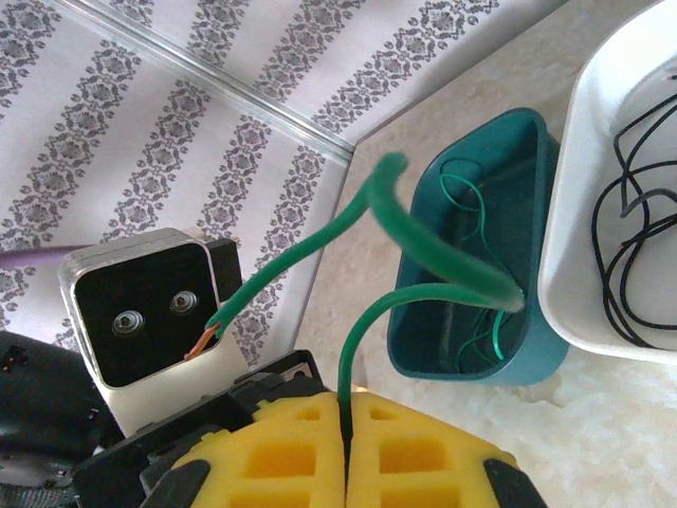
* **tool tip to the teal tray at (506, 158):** 39 centimetres
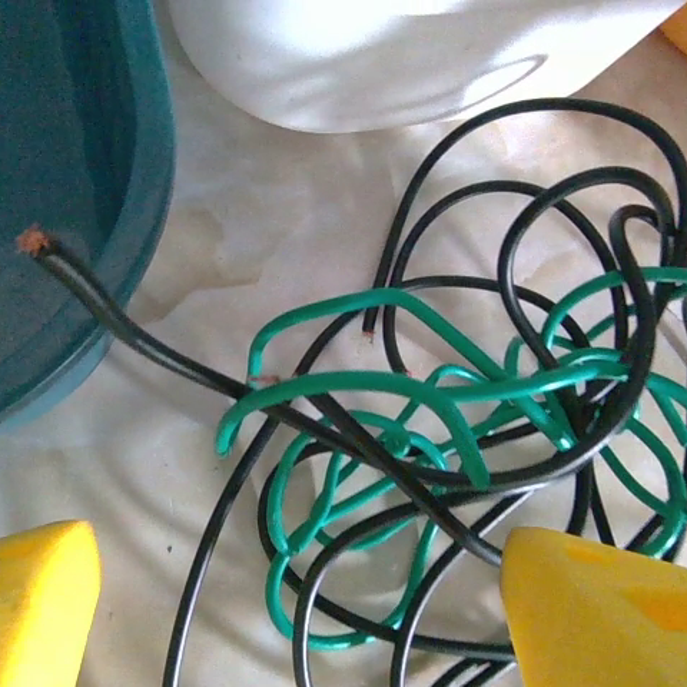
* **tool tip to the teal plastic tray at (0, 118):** 13 centimetres
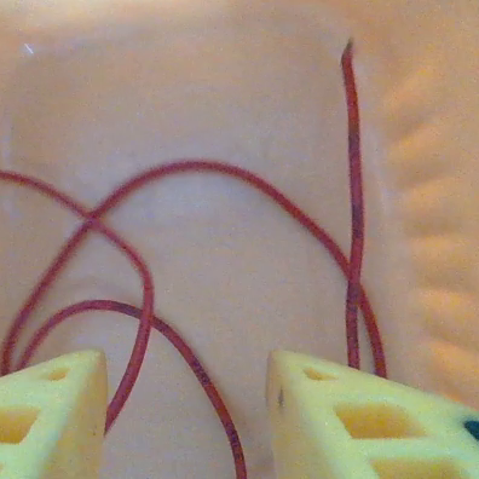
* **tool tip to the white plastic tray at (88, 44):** 12 centimetres
